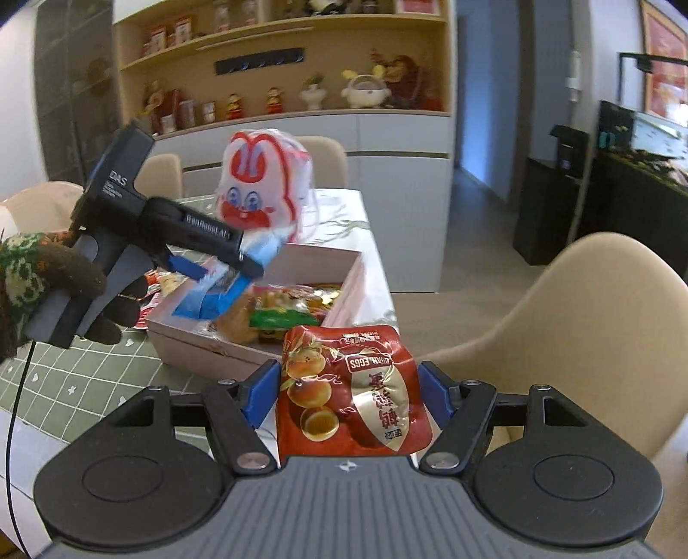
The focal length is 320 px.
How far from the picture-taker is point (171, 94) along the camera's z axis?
4.499 feet

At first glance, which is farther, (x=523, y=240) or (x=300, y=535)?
(x=523, y=240)

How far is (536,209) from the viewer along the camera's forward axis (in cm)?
186.1

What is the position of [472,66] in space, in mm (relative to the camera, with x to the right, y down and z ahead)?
(1318, -2370, 2607)

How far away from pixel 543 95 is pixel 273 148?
2.864 m

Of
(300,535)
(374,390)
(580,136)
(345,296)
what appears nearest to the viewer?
(300,535)

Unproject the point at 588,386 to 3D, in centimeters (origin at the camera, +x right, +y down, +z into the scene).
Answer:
(34.3, 13.8, 34.8)

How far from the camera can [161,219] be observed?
0.647ft

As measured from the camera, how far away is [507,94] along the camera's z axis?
7.866 ft

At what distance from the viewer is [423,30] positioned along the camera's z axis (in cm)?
117.7

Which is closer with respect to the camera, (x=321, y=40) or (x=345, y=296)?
(x=345, y=296)

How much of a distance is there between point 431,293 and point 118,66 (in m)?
2.219

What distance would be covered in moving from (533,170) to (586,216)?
0.483 m

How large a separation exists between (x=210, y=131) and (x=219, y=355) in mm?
1429

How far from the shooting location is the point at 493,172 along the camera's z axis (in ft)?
10.050

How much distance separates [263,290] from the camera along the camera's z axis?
37.1 cm

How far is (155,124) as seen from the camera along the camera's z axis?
1.387 m

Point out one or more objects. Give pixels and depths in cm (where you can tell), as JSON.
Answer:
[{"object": "box", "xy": [258, 348]}, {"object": "green wrapper", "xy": [282, 318], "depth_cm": 33.4}]
